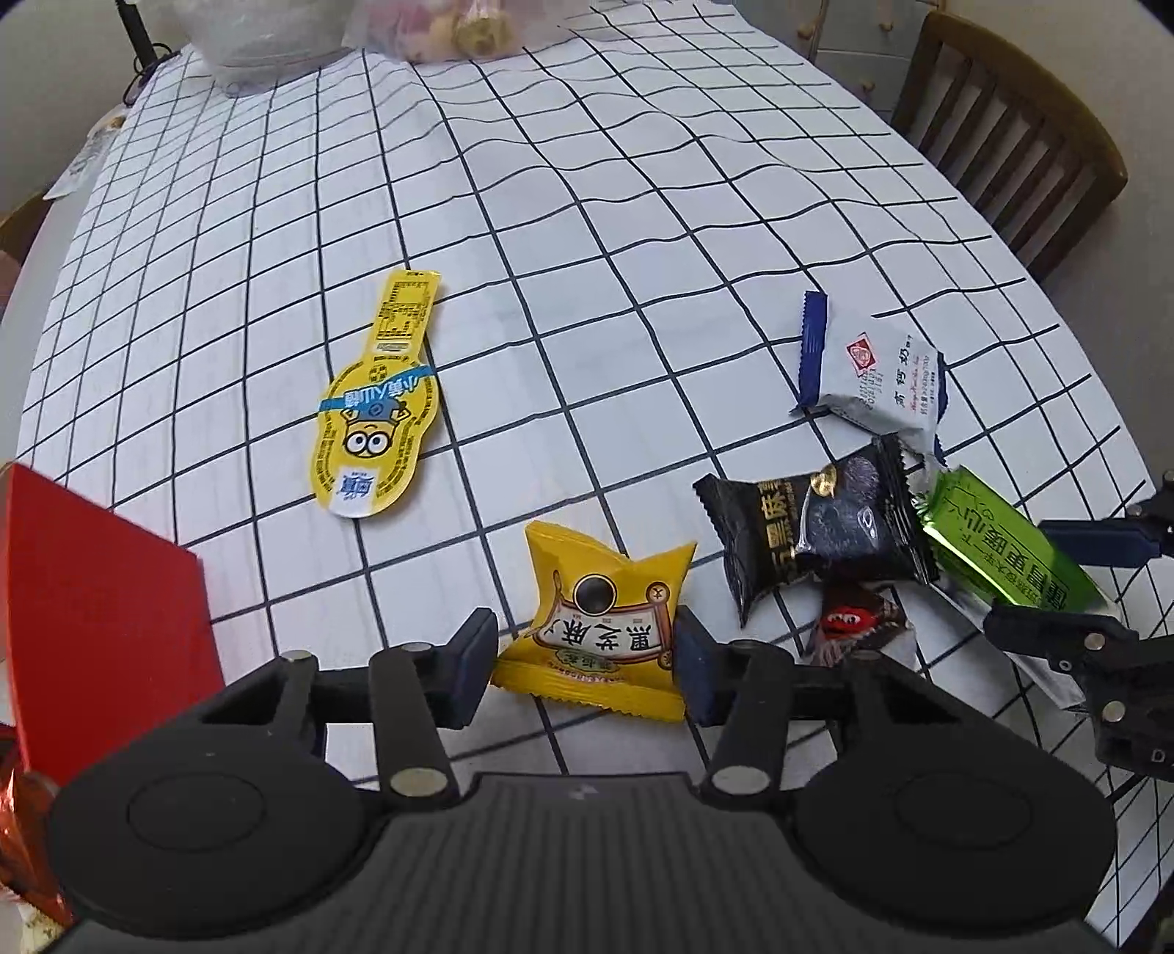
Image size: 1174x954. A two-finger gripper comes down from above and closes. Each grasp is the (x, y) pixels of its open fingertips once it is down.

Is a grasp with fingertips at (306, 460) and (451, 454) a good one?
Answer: Yes

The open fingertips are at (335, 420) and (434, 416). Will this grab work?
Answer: No

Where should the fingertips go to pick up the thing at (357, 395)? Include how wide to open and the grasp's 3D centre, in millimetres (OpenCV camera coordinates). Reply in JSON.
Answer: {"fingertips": [[328, 379], [459, 385]], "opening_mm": 62, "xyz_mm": [-80, -45, 219]}

